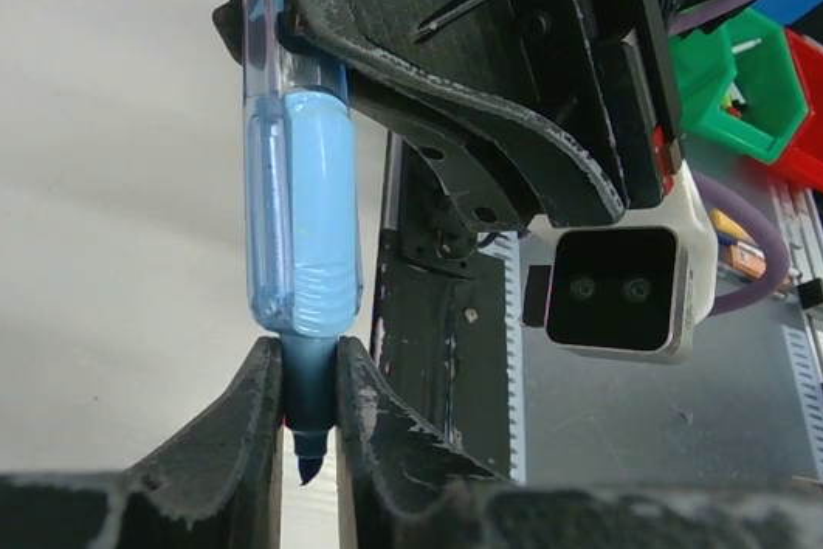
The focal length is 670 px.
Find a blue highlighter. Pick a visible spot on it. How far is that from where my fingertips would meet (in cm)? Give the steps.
Where the fingertips would meet: at (310, 343), depth ≈ 14.9 cm
Blue highlighter: at (301, 186), depth ≈ 12.9 cm
Forward = object depth - fingertip depth = 12.9 - 14.9 = -2.0 cm
Right of the fingertips ≈ -0.1 cm
Down from the fingertips ≈ -3.3 cm
Straight-line distance = √(forward² + right² + down²) = √((-2.0)² + (-0.1)² + (-3.3)²) = 3.9 cm
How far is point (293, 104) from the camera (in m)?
0.13
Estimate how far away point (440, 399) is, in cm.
48.0
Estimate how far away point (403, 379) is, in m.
0.48
